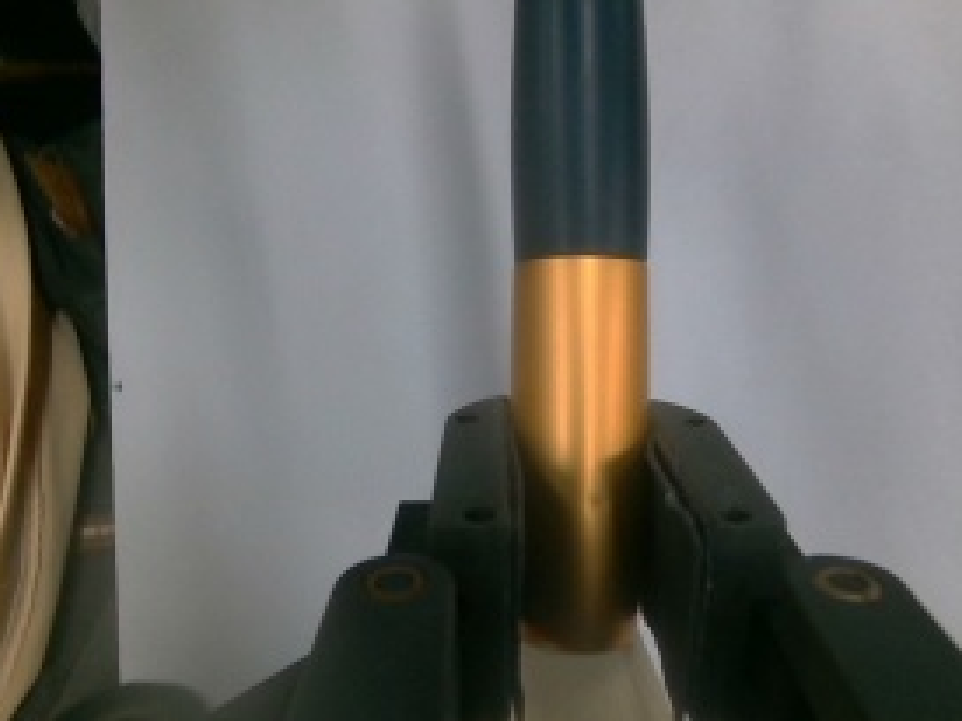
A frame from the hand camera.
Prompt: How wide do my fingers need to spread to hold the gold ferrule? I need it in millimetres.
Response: 13 mm

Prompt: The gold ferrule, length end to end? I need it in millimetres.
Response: 40 mm

